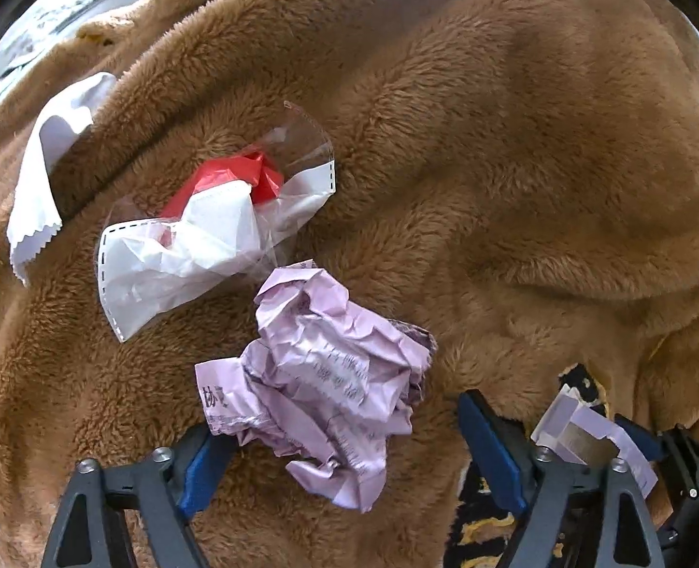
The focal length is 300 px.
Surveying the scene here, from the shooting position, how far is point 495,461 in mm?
73

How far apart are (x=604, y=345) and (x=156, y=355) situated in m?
0.24

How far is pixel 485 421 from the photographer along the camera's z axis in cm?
8.6

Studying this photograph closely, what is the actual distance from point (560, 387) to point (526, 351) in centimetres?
3.6

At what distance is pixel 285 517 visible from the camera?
8.9 centimetres

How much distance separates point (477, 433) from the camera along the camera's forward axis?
8.9 cm

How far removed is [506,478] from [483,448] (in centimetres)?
1.9

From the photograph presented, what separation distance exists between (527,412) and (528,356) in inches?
1.15

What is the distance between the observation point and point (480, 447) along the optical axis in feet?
0.28

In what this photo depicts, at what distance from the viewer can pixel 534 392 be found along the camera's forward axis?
4.82 inches

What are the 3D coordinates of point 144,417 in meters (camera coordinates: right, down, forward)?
(-0.081, 0.050, 0.086)

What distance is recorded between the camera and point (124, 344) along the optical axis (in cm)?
9.1

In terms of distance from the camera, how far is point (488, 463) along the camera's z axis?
0.251 ft

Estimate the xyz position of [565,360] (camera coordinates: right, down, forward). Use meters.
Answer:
(0.122, 0.041, 0.130)

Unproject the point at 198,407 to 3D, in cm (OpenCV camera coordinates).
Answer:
(-5.7, 4.5, 9.3)

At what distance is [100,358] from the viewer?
0.09 meters

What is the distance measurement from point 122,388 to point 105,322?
28mm
